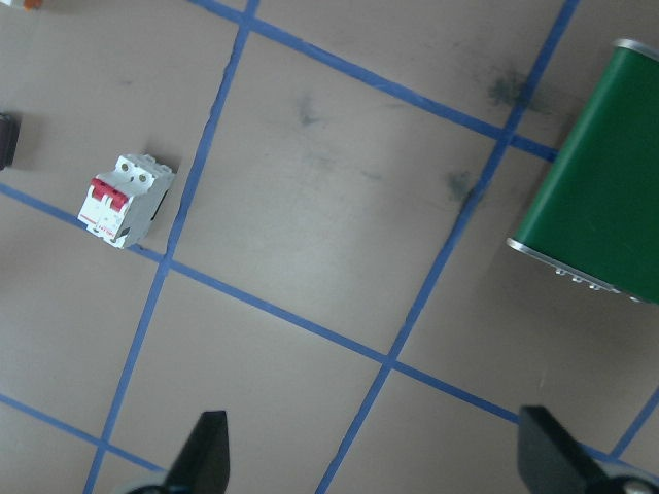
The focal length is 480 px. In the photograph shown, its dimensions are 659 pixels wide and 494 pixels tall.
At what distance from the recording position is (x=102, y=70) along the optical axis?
43.4 centimetres

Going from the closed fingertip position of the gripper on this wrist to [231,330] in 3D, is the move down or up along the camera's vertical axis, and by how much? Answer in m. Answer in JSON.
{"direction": "down", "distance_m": 0.028}

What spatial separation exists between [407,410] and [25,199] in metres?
0.439

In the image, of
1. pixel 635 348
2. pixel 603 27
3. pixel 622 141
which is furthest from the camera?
pixel 635 348

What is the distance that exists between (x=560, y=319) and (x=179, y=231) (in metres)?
0.371

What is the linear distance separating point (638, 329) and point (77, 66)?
570mm

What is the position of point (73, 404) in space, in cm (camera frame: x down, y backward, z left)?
(17.7, -52.8, 29.0)

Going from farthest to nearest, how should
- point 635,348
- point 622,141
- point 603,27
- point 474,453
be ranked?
point 474,453 > point 635,348 > point 603,27 > point 622,141

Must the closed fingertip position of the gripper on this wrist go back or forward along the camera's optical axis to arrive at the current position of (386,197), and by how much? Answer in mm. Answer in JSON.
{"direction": "forward", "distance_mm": 273}

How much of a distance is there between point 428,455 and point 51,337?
41.9 centimetres

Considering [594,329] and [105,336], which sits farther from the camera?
[105,336]

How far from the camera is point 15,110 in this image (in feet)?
1.484

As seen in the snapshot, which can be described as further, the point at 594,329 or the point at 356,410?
the point at 356,410

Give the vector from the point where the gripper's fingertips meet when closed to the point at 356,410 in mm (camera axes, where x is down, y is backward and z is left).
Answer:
(110, -330, -12)

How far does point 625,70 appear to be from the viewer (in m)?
0.325

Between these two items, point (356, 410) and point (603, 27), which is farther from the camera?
point (356, 410)

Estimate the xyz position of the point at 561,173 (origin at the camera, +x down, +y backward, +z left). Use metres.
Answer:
(-0.053, -0.347, -0.166)

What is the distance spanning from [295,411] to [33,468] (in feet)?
1.089

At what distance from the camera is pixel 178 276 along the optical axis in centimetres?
47.6

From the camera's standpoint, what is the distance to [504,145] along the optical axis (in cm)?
41.0

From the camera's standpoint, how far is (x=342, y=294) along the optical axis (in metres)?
0.461

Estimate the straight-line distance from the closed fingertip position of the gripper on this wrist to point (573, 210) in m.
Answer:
0.266

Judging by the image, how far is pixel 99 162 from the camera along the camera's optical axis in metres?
0.455

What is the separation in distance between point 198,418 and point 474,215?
14.35 inches

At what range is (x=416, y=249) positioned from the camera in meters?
0.442

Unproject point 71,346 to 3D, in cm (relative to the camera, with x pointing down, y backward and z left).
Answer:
(10.8, -51.0, 28.2)

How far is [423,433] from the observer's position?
0.488 metres
